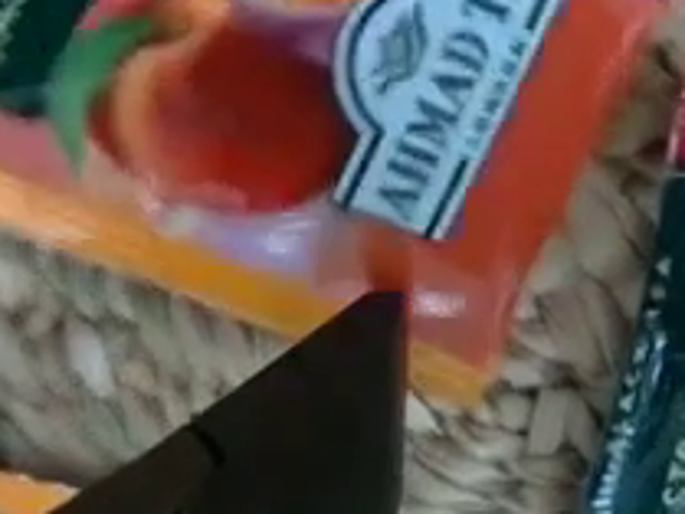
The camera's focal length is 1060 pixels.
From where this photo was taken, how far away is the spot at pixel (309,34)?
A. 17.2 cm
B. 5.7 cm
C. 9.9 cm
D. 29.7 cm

C.

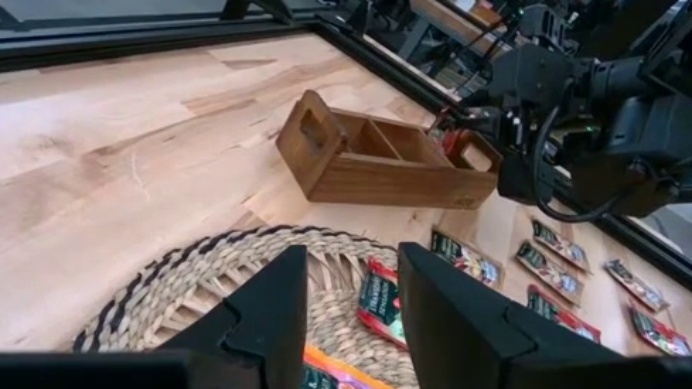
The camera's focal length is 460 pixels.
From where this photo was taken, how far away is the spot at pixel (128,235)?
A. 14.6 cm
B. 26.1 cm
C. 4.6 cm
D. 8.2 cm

B.

